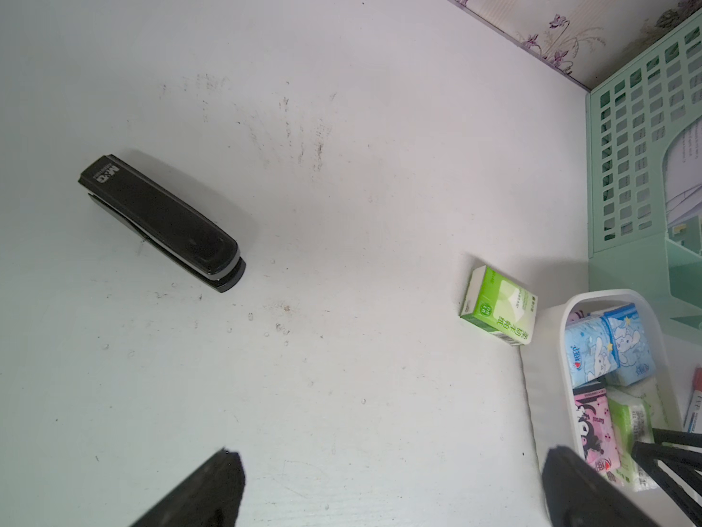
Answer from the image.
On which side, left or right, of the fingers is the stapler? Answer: left
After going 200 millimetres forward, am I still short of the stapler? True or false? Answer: false
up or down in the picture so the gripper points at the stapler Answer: up
